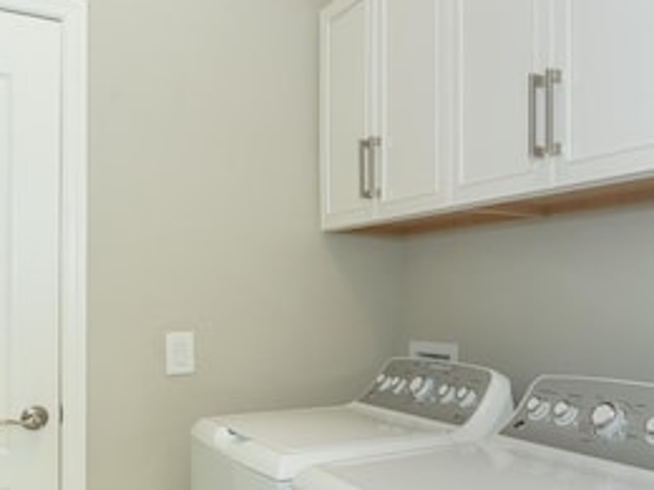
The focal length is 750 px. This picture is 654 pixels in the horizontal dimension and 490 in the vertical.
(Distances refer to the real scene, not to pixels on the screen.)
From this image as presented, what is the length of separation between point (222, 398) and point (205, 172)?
0.71m

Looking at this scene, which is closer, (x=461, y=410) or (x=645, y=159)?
(x=645, y=159)

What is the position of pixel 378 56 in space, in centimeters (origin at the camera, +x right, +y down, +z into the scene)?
(16, -53, 219)

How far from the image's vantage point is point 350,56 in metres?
2.36

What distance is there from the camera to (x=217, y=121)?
2490 mm

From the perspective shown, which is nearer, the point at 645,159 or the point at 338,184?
the point at 645,159

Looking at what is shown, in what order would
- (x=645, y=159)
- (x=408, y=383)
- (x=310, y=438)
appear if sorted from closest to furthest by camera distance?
(x=645, y=159) < (x=310, y=438) < (x=408, y=383)

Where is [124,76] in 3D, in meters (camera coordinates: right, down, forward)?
(-0.57, -0.48, 2.39)

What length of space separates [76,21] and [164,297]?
820 millimetres

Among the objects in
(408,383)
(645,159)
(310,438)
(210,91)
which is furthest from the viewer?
(210,91)

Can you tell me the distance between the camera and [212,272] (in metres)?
2.44

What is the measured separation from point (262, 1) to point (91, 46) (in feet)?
1.83

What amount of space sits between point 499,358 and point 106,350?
114 centimetres

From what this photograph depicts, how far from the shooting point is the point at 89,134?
233 cm

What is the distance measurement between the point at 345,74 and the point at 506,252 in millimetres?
748

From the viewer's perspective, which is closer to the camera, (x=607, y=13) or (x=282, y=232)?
(x=607, y=13)

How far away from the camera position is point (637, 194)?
162cm

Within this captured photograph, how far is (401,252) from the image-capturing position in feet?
8.92

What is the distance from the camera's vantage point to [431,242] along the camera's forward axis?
8.33 feet

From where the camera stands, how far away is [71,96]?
232cm

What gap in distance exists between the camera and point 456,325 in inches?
93.0

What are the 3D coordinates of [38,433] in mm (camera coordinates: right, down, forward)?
(-784, 535, 2227)

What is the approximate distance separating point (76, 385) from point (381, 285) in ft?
3.37
